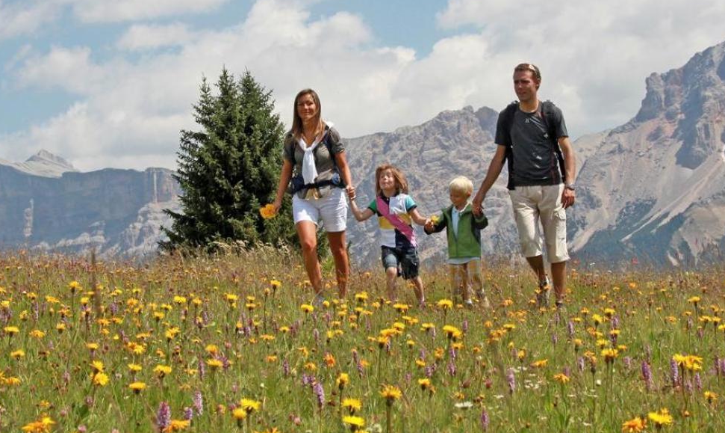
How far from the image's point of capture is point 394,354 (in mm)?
5236

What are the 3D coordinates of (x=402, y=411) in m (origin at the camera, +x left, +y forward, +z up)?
(-0.18, 3.93, -0.87)

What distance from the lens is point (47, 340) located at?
504 centimetres

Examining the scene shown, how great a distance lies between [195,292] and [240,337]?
2266 mm

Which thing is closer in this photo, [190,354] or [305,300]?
[190,354]

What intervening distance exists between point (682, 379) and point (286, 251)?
10.9m

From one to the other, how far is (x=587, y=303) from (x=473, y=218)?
1.53m

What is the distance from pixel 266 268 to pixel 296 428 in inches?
291

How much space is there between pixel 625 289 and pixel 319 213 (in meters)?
3.72

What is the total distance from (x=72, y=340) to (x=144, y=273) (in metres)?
4.81

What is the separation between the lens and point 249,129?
1154 inches

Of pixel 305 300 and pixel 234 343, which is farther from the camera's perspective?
pixel 305 300

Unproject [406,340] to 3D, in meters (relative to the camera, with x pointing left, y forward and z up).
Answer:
(-0.28, 5.68, -0.80)

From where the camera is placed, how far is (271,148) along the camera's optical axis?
29307 millimetres

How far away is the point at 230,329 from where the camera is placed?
5.74 m

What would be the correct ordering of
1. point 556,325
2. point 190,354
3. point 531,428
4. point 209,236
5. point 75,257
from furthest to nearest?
point 209,236
point 75,257
point 556,325
point 190,354
point 531,428

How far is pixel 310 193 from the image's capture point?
8704mm

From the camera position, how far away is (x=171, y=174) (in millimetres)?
28597

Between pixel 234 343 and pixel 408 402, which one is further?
pixel 234 343

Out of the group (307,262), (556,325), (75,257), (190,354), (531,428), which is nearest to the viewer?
(531,428)

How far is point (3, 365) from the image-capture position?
15.1ft

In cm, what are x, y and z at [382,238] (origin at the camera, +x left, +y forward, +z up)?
(-25, 1095, -28)

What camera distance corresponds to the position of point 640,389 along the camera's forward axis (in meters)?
4.57
